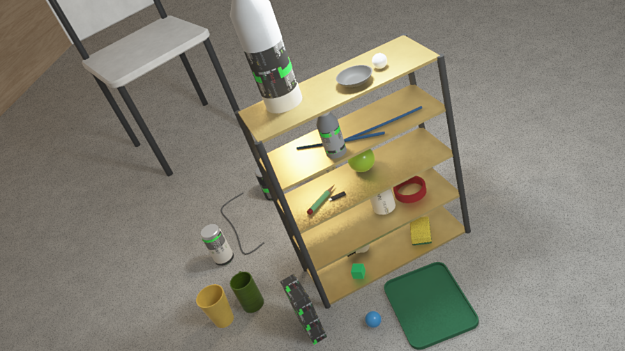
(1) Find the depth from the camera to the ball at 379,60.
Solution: 1.25m.
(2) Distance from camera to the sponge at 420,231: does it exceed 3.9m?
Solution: No.
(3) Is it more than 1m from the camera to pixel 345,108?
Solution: Yes.
